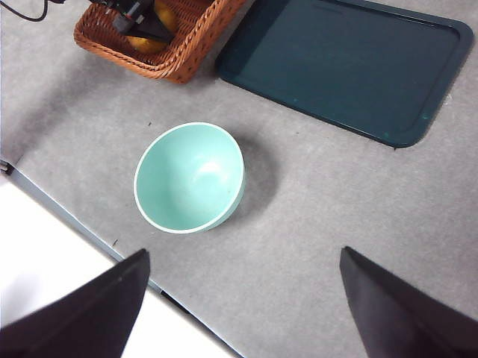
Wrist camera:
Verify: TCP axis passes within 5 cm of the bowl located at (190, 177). no
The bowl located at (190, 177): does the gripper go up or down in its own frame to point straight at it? In gripper coordinates, the vertical direction toward the bowl located at (190, 177) is down.
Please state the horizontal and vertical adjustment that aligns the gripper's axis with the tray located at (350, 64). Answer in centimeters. You'd move 12.2 cm to the right and 5.3 cm up.
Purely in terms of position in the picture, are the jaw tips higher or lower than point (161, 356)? In the picture, the jaw tips appear higher than point (161, 356).
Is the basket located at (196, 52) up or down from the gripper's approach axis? It's up in the gripper's frame.
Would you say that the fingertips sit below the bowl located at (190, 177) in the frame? Yes.
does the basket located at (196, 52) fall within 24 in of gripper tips yes
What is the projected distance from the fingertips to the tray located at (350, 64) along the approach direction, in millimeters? About 308 mm, forward only.
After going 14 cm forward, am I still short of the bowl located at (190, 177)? yes
